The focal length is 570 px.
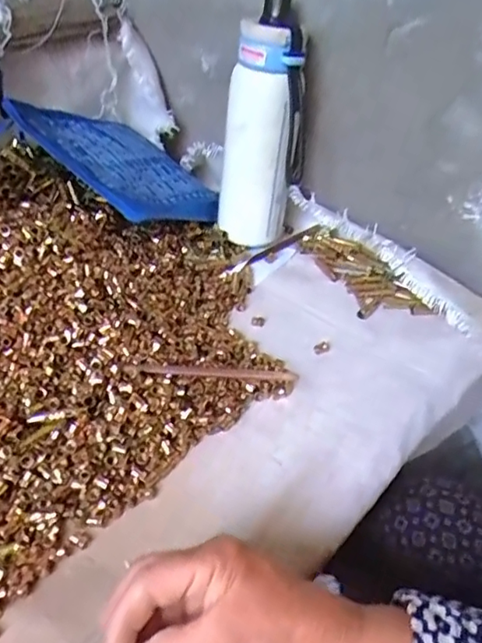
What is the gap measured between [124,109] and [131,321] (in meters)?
0.33

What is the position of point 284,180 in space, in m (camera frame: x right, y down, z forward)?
(0.044, -0.141, 0.574)

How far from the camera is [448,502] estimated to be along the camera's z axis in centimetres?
41.5

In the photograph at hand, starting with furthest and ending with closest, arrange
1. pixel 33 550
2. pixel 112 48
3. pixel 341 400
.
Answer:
pixel 112 48 > pixel 341 400 > pixel 33 550

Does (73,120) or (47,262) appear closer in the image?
(47,262)

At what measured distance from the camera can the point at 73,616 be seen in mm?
346

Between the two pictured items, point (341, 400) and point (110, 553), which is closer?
point (110, 553)

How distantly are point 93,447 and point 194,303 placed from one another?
0.17m

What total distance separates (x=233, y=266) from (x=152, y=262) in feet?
0.30

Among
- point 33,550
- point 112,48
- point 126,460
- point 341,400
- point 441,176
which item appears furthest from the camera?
point 112,48

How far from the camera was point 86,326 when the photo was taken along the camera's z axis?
460 mm

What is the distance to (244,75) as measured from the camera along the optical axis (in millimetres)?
508

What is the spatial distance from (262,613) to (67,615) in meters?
0.14

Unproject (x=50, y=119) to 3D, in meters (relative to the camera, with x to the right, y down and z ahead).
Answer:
(-0.206, -0.219, 0.616)

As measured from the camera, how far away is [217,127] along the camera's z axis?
2.184 feet

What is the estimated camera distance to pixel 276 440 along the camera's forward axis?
1.469 ft

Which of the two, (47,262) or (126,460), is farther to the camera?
(47,262)

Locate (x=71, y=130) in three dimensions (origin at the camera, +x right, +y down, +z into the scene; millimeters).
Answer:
(-185, -208, 620)

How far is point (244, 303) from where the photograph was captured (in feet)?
1.83

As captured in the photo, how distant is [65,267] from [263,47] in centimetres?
25.0

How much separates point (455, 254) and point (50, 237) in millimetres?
381

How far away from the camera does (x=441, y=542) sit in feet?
1.31

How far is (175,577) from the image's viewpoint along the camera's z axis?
11.05 inches
